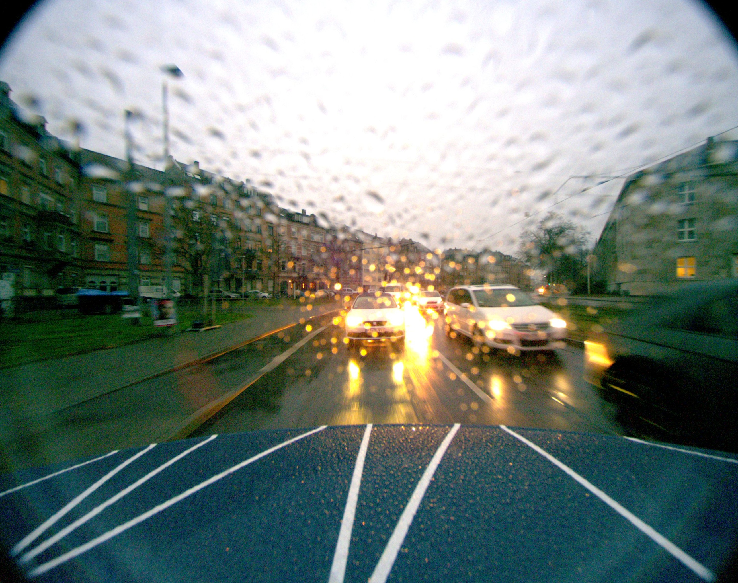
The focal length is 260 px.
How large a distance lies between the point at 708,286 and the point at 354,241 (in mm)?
59790

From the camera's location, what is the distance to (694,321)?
2.06 meters

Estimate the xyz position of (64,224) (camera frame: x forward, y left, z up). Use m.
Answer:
(25.75, 30.43, 6.95)

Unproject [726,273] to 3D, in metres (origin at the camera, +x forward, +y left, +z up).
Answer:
(23.01, -31.64, 1.88)

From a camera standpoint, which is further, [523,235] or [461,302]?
[523,235]

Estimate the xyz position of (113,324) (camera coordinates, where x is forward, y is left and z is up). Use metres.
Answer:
(11.99, 11.89, -1.38)

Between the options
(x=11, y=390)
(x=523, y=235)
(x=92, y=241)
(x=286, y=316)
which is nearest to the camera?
(x=11, y=390)

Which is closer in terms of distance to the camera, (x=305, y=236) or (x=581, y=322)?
(x=581, y=322)

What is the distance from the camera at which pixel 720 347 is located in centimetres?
183

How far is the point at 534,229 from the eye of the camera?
57.6 meters

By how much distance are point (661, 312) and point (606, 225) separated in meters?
60.0

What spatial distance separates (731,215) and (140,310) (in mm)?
43928

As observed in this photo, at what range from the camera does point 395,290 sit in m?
30.4

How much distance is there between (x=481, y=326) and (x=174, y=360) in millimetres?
7287

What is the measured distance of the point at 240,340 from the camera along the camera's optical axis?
870cm

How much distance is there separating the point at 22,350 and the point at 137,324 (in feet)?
14.6

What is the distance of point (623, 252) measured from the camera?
3220 centimetres

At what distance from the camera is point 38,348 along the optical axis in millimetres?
7237

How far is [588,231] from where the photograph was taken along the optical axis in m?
50.4

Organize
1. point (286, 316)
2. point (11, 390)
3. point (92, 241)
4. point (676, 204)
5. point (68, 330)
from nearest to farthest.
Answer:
1. point (11, 390)
2. point (68, 330)
3. point (286, 316)
4. point (676, 204)
5. point (92, 241)

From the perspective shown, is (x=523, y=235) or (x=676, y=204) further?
(x=523, y=235)

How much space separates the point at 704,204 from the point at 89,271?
214 feet

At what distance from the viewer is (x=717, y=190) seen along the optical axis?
2325cm
